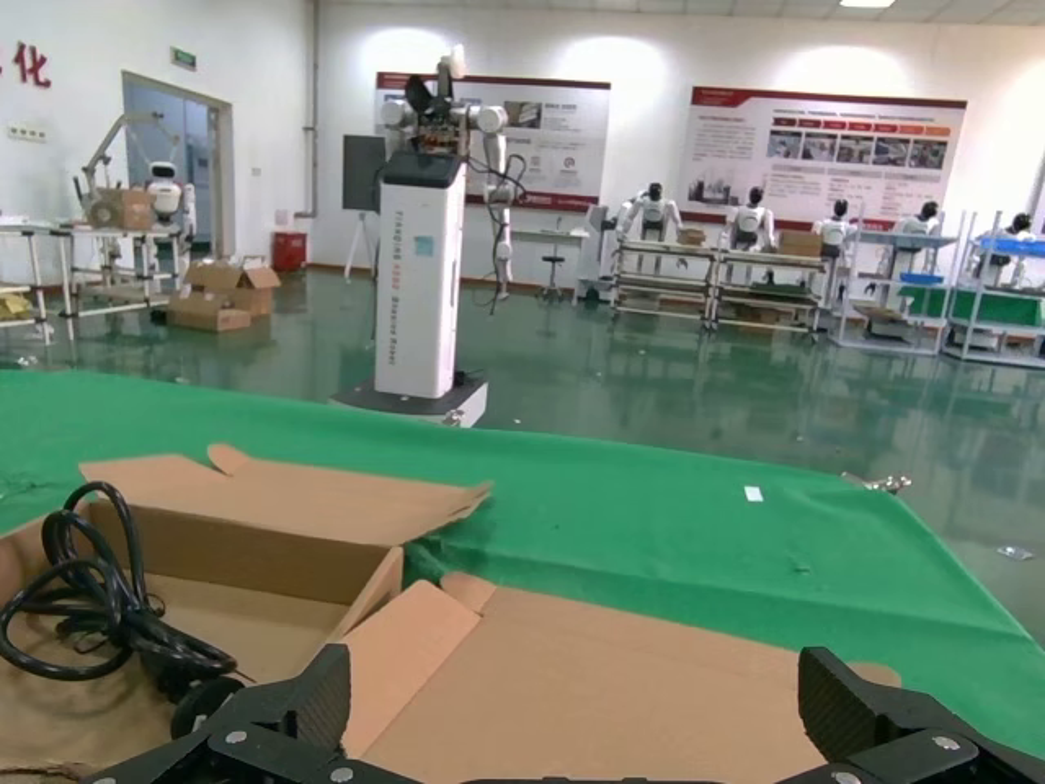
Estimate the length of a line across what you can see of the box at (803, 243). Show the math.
Physical span ~ 35.1 cm
Edge pixels: (780, 241), (820, 246)
Span in the image = sqrt((820 - 780)**2 + (246 - 241)**2) = 40 px
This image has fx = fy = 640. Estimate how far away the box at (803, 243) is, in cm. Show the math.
Depth = focal length * physical span / span in the image = 640 * 35.1 / 40 = 561.6 cm
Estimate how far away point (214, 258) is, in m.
5.660
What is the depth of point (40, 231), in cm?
394.8
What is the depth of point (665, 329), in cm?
580.6
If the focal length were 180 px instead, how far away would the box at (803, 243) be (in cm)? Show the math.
Depth = focal length * physical span / span in the image = 180 * 35.1 / 40 = 157.9 cm
